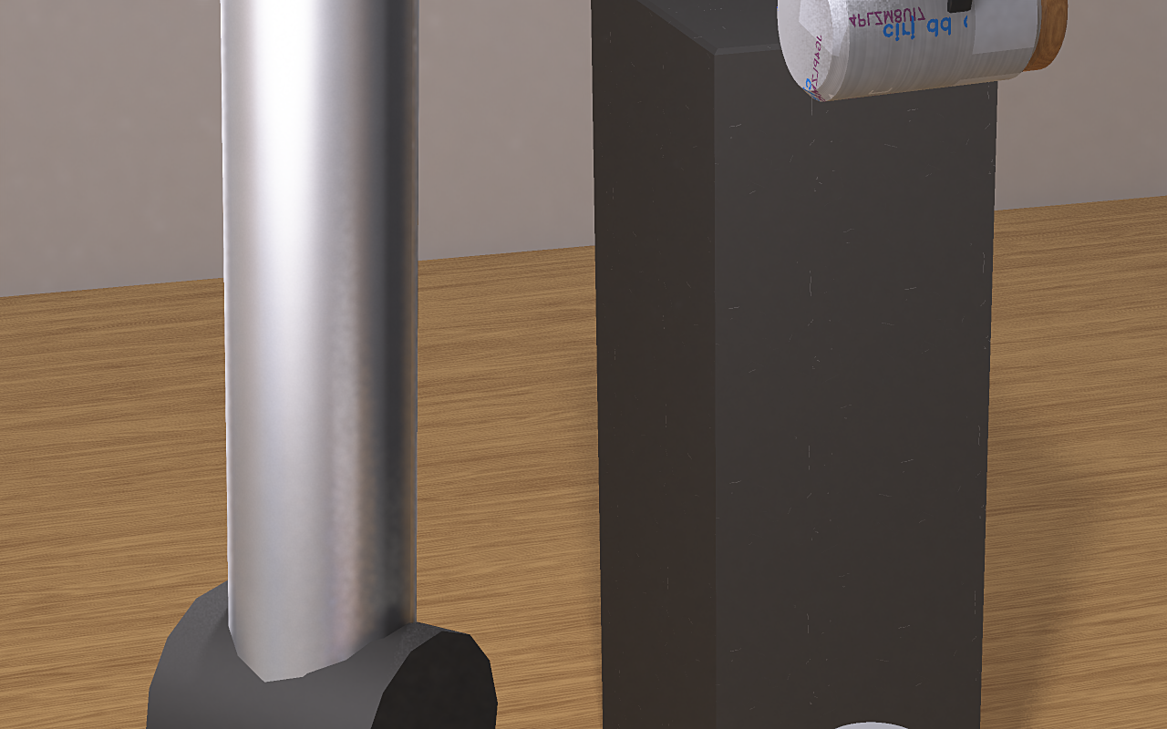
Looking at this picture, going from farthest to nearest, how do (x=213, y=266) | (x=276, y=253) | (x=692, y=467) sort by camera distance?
(x=213, y=266) → (x=692, y=467) → (x=276, y=253)

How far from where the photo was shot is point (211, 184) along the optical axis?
173.98 inches

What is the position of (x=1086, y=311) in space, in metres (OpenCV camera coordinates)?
(0.676, -0.072, 4.263)

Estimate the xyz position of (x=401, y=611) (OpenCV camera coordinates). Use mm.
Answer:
(-69, 94, 1202)

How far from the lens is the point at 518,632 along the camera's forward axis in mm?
3302

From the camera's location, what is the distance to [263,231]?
3.762 feet

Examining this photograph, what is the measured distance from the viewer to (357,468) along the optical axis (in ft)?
3.84

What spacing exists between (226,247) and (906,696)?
161.0 centimetres

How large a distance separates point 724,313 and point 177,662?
135.3 cm

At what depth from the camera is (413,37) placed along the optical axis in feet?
3.77

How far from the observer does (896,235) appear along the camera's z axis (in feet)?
8.38

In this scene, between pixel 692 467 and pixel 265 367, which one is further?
pixel 692 467

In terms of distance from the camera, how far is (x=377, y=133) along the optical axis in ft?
3.74

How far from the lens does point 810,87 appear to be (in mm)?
1580

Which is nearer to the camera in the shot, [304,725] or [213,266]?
[304,725]

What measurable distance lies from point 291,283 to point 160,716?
0.19m

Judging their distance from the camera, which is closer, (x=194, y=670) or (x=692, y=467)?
(x=194, y=670)

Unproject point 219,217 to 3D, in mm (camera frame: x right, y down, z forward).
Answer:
(-510, -206, 4437)

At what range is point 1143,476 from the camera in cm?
369.1

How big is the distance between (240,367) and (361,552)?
8.2cm

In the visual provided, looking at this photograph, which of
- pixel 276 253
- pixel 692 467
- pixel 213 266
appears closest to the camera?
pixel 276 253

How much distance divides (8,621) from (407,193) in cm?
228.3

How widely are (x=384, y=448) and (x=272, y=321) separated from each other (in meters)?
0.07
